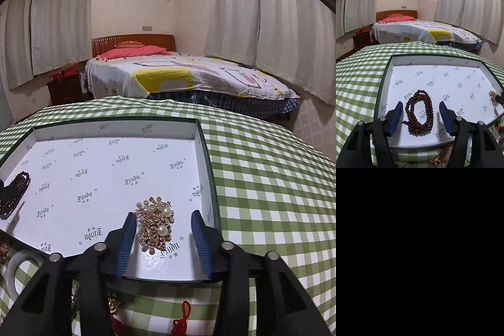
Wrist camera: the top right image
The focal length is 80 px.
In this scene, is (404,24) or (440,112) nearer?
(440,112)

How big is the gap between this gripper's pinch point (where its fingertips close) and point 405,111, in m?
0.031

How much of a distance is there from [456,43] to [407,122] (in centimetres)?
73.8

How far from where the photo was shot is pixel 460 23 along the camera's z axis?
1180 millimetres

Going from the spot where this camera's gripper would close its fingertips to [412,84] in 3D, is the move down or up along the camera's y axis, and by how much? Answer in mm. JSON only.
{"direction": "up", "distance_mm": 32}

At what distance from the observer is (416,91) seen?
166 millimetres

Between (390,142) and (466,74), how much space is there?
10.05 inches

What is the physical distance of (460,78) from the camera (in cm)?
20.2

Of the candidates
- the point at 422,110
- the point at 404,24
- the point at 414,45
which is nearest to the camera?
the point at 422,110

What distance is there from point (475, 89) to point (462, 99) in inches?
2.57

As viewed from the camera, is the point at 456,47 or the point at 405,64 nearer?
the point at 405,64

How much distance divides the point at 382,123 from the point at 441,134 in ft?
0.307

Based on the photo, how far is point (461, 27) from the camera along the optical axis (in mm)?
1217

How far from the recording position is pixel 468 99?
15.7 centimetres

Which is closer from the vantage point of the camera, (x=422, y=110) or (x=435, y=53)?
(x=422, y=110)

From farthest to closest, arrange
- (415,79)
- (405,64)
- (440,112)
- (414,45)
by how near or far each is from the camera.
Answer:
(414,45)
(405,64)
(415,79)
(440,112)

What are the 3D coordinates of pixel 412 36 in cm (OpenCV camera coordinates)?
(-5.4, -34.5, 49.9)

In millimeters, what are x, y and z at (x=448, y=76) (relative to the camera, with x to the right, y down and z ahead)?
(77, -19, 203)

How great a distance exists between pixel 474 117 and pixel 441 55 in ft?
0.618

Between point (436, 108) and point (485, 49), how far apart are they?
69.27 inches

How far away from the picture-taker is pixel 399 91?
16.2 cm

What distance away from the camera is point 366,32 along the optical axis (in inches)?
49.03

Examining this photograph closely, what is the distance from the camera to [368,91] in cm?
15.6

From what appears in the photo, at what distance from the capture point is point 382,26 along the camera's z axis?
942mm

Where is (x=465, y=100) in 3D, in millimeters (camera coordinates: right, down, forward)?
(100, 37, 155)

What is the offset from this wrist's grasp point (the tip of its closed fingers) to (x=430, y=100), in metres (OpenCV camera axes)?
(0.017, -0.004, 0.013)

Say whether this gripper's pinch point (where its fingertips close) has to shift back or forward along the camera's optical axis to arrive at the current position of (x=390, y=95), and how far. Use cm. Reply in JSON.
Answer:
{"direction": "forward", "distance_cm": 2.2}
